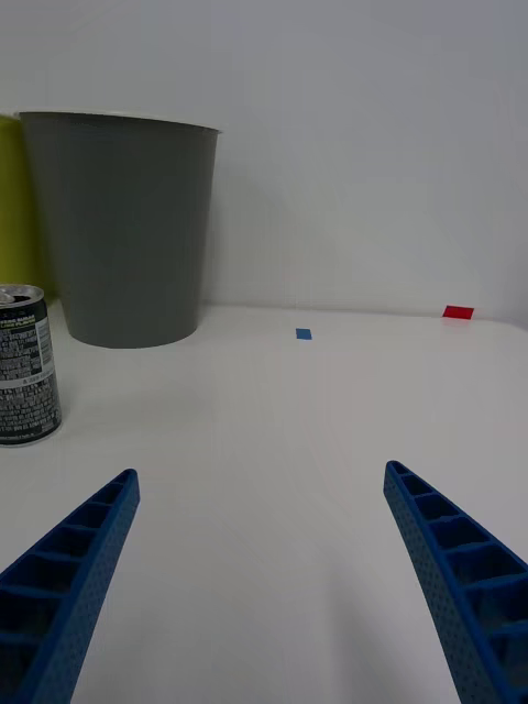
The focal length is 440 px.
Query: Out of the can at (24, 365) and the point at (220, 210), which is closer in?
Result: can at (24, 365)
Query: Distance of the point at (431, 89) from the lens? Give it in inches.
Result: 20.7
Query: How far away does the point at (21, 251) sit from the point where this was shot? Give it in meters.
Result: 0.502
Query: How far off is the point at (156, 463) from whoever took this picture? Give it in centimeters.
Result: 29.6
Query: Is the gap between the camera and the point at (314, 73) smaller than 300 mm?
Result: nope
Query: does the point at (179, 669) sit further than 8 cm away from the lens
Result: yep
